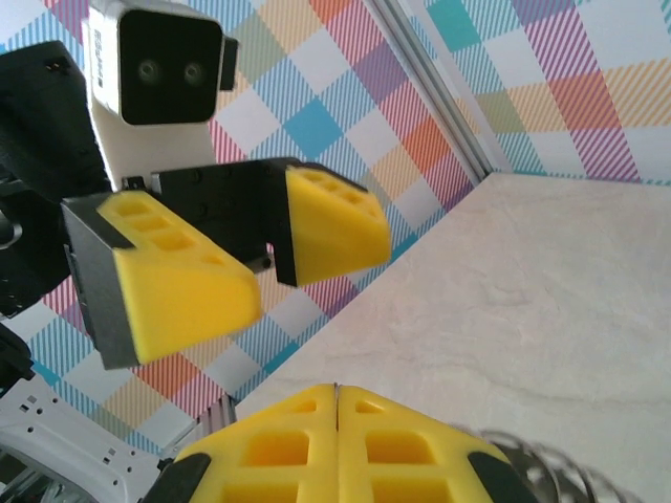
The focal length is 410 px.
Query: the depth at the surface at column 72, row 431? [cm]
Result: about 45.0 centimeters
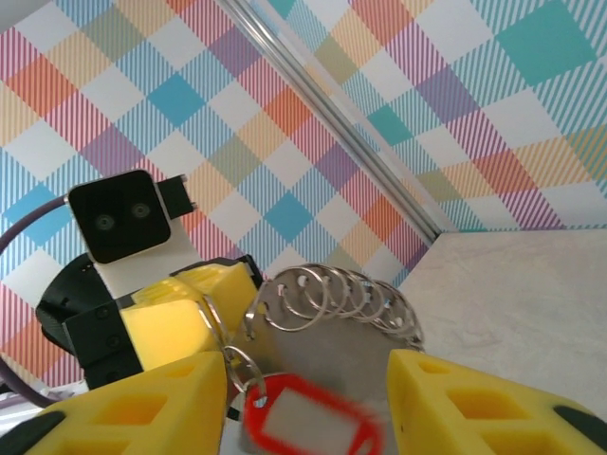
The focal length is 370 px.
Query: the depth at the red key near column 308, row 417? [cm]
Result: about 10.8 centimeters
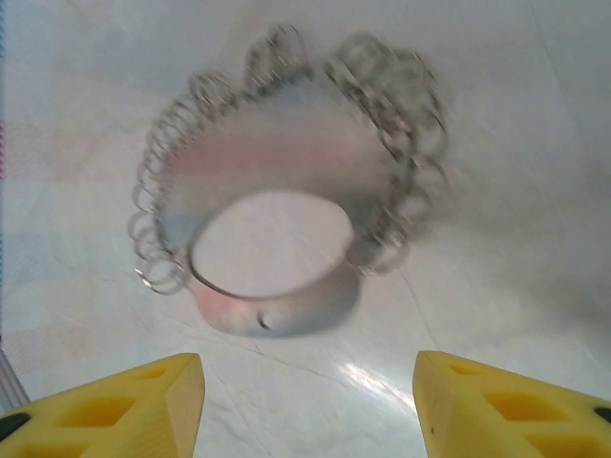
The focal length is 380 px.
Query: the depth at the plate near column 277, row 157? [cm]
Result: about 17.3 centimeters
